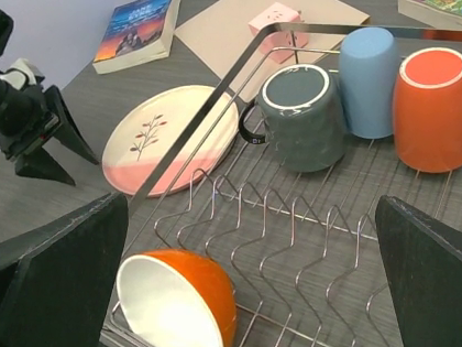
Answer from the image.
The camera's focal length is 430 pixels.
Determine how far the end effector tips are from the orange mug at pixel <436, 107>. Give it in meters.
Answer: 0.286 meters
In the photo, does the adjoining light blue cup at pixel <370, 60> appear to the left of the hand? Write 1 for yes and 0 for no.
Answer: 0
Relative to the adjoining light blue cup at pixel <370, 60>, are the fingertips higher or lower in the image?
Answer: Lower
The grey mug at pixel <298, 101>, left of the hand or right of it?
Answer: Right
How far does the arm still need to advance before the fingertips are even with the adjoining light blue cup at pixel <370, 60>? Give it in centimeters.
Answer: 25.9 centimeters
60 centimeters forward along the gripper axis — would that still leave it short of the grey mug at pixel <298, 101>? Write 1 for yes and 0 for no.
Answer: 0
